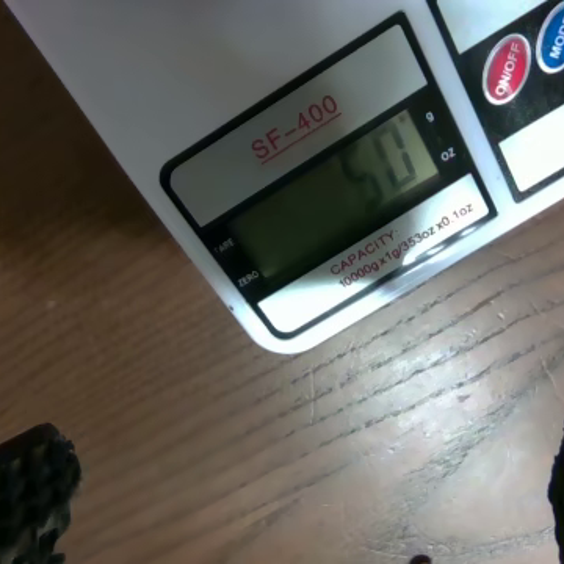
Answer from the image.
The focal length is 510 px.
The gripper is lined up with the white rounded-rectangular digital scale at (340, 133) once it moves 0.6 cm right and 5.0 cm up.
The gripper is lined up with the display at (320, 212) once it moves 0.1 cm right and 3.1 cm up.
To be level with the display at (320, 212), the gripper must still advance 5.3 cm.
Depth-wise, along the approach, the white rounded-rectangular digital scale at (340, 133) lies in front of the fingers by 5.5 cm.
